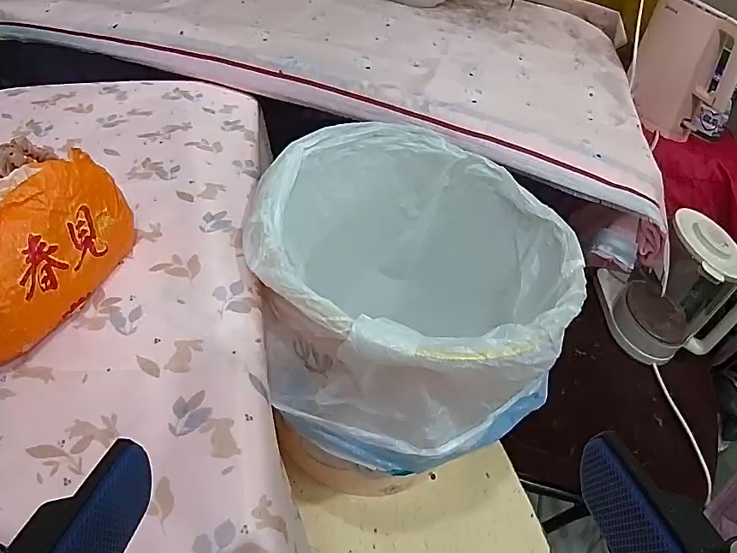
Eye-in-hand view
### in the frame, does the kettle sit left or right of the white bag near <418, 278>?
right

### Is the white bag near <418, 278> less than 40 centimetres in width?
yep

